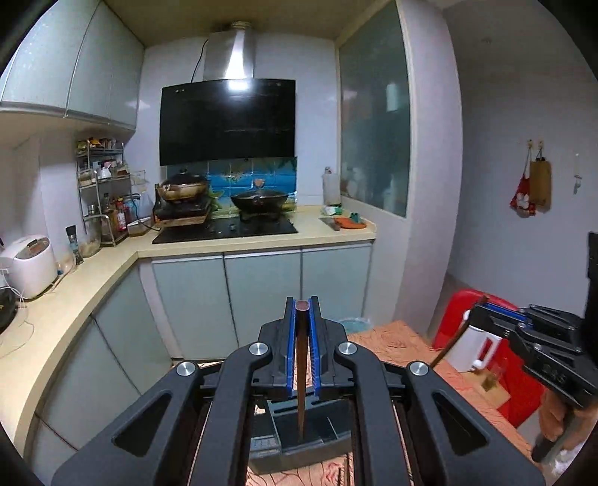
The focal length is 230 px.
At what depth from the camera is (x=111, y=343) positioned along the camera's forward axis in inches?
22.56

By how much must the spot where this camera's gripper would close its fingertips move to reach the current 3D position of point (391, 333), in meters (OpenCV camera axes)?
(0.268, 0.209, 0.463)

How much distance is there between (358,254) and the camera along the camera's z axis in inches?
46.23

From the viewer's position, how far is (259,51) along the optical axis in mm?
1123

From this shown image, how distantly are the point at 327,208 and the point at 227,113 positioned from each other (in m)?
0.90

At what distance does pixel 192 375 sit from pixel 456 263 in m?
2.59

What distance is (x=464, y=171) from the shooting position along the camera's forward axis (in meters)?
1.74

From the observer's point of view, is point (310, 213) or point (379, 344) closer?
point (379, 344)

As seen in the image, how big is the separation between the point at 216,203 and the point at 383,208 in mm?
1044

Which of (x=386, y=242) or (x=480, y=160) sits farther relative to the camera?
(x=480, y=160)

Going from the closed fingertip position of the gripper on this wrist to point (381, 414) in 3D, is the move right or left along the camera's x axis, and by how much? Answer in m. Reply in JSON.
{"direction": "right", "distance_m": 0.023}

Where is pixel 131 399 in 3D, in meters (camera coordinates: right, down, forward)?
(-0.660, 0.596, 0.579)

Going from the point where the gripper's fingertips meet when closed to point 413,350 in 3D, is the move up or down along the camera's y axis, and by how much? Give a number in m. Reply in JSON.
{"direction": "down", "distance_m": 0.237}

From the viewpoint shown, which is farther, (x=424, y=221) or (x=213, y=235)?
(x=213, y=235)

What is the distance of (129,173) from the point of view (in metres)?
1.15

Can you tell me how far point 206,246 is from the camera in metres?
0.98

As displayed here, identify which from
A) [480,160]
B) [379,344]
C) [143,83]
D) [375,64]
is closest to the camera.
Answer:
[379,344]

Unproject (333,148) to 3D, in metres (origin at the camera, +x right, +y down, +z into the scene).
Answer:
(0.245, -0.700, 1.504)

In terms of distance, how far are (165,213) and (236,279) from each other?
1.641 ft

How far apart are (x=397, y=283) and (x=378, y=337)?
1.578 ft

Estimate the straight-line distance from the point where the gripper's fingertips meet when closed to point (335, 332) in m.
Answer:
0.04

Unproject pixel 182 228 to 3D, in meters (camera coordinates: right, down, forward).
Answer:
(-0.655, -0.111, 1.187)

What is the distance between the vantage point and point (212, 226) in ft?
3.94

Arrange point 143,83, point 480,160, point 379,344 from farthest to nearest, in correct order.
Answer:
1. point 480,160
2. point 143,83
3. point 379,344

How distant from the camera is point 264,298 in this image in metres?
1.14

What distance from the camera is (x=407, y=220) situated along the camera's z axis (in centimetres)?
89.1

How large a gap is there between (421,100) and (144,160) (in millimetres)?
1613
